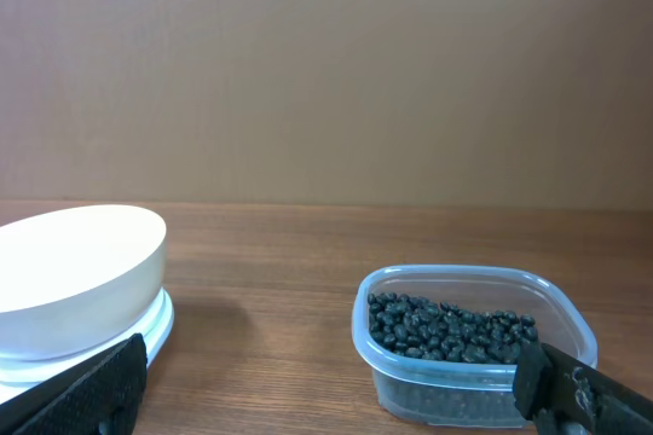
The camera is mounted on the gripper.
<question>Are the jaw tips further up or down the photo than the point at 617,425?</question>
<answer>Up</answer>
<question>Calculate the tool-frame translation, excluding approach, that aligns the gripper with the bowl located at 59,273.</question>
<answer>Left: 27.1 centimeters, then down: 13.6 centimeters</answer>
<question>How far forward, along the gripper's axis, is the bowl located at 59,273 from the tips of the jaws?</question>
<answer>24.6 centimeters</answer>
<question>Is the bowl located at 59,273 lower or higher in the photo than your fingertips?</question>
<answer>Higher</answer>
